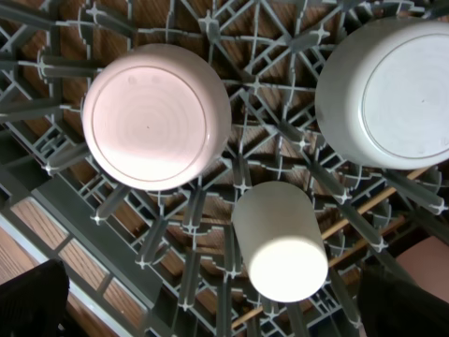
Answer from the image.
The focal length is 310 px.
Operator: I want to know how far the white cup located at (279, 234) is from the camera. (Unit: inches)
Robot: 8.3
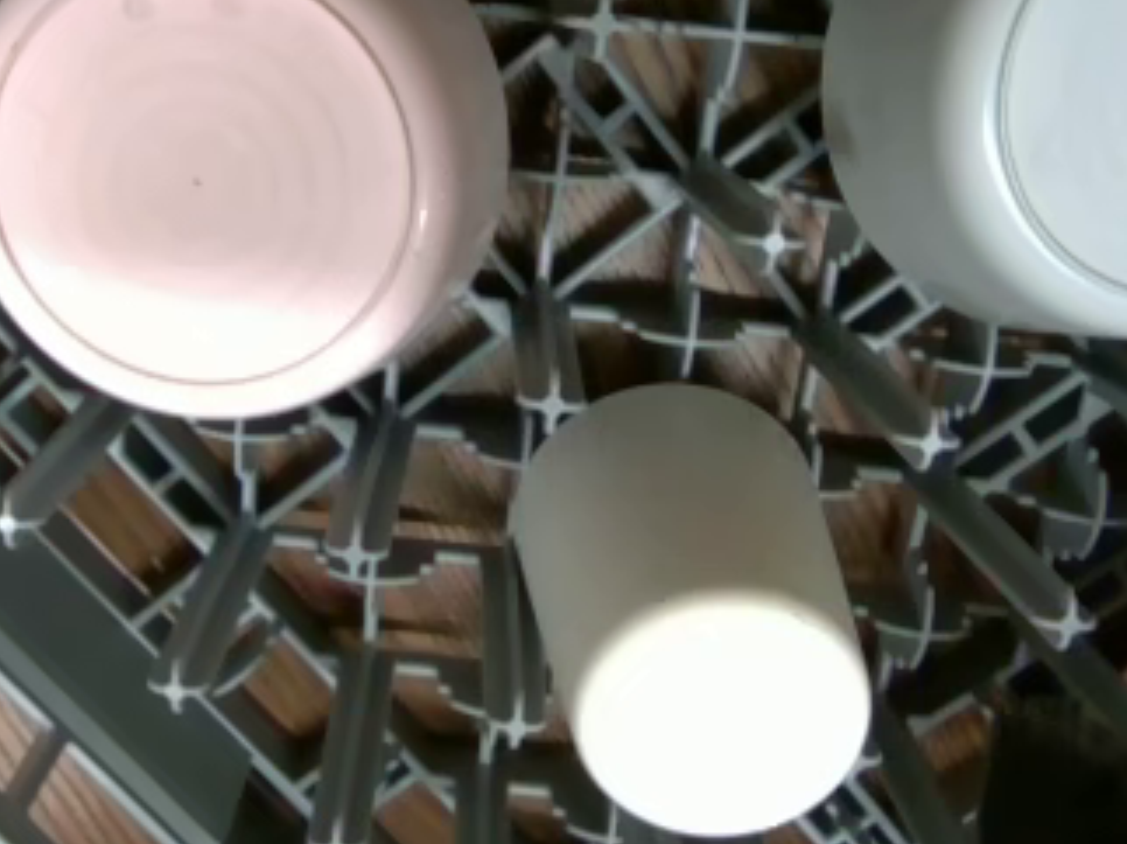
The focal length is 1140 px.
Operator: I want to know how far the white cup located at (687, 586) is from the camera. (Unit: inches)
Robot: 8.3
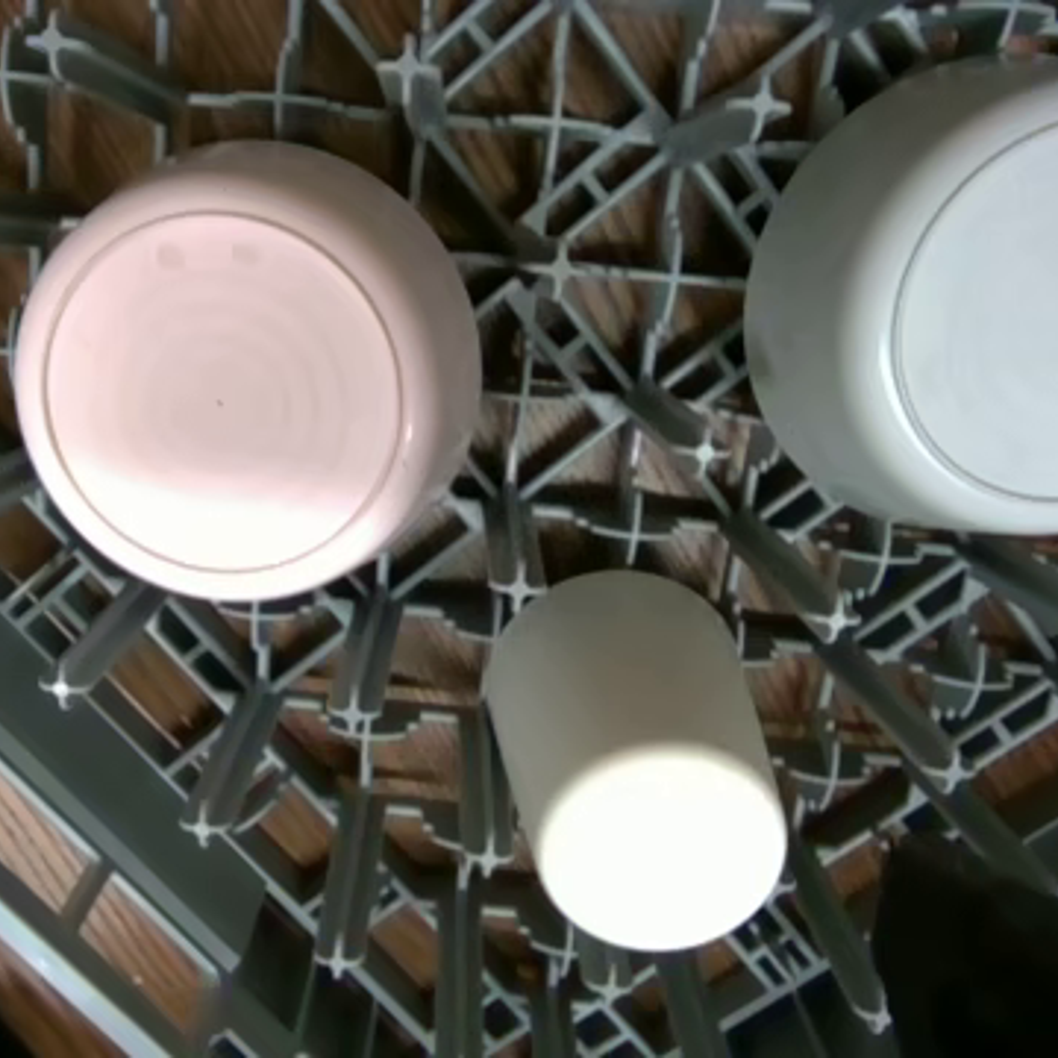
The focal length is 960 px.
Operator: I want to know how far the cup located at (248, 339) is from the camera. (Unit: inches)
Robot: 8.1
